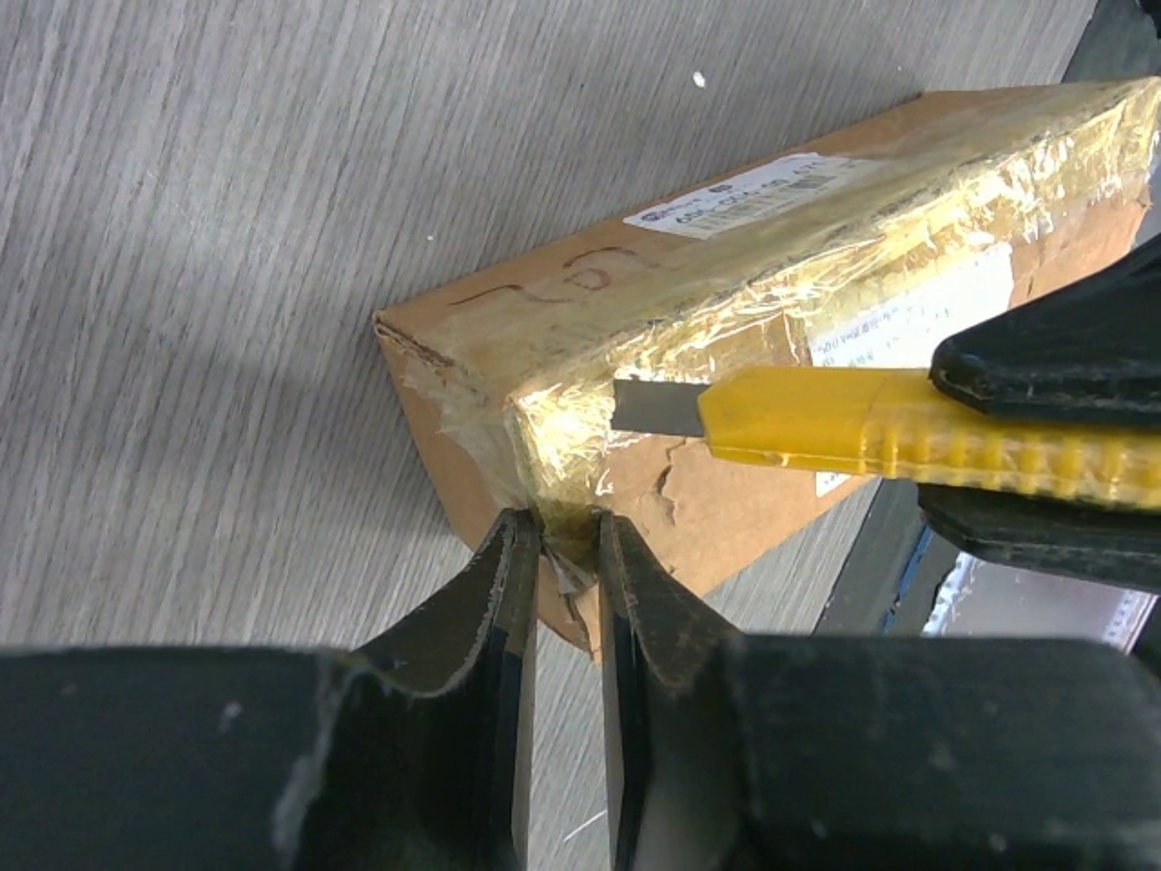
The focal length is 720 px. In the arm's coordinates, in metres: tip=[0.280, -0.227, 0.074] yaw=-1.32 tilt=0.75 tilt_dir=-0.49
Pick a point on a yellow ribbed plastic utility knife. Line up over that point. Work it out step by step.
Yellow ribbed plastic utility knife: pixel (857, 421)
Where the gripper would land: (566, 526)
Gap right in the picture ≈ 0.009 m
Gap up in the picture ≈ 0.038 m
Picture right, in the arm's axes = (cos(yaw), sin(yaw)) = (cos(-1.32), sin(-1.32)) = (0.248, -0.969)
Picture up, in the arm's axes = (-sin(yaw), cos(yaw)) = (0.969, 0.248)
Move = gap right × picture right + gap up × picture up = 0.009 × (0.248, -0.969) + 0.038 × (0.969, 0.248) = (0.039, 0.001) m
Goal = tip + move = (0.280, -0.227) + (0.039, 0.001) = (0.319, -0.226) m
Length of the move = √(0.039² + 0.001²) = 0.039 m
Lined up before the move (within 0.02 m)? 0.039 ≥ 0.02, so no
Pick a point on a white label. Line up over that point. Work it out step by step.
White label: pixel (795, 180)
Where the gripper would land: (566, 526)
Gap right in the picture ≈ 0.093 m
Gap up in the picture ≈ 0.068 m
Picture right, in the arm's axes = (cos(yaw), sin(yaw)) = (cos(-1.32), sin(-1.32)) = (0.248, -0.969)
Picture up, in the arm's axes = (-sin(yaw), cos(yaw)) = (0.969, 0.248)
Move = gap right × picture right + gap up × picture up = 0.093 × (0.248, -0.969) + 0.068 × (0.969, 0.248) = (0.089, -0.073) m
Goal = tip + move = (0.280, -0.227) + (0.089, -0.073) = (0.369, -0.300) m
Length of the move = √(0.089² + (-0.073)²) = 0.115 m
Lined up before the move (within 0.02 m)? 0.115 ≥ 0.02, so no
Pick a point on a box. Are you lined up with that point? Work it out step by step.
Box: pixel (853, 249)
Where the gripper would land: (566, 526)
Gap right in the picture ≈ 0.065 m
Gap up in the picture ≈ 0.053 m
Picture right, in the arm's axes = (cos(yaw), sin(yaw)) = (cos(-1.32), sin(-1.32)) = (0.248, -0.969)
Picture up, in the arm's axes = (-sin(yaw), cos(yaw)) = (0.969, 0.248)
Move = gap right × picture right + gap up × picture up = 0.065 × (0.248, -0.969) + 0.053 × (0.969, 0.248) = (0.067, -0.050) m
Goal = tip + move = (0.280, -0.227) + (0.067, -0.050) = (0.347, -0.277) m
Length of the move = √(0.067² + (-0.050)²) = 0.084 m
Lined up (within 0.02 m)? 0.084 ≥ 0.02, so no
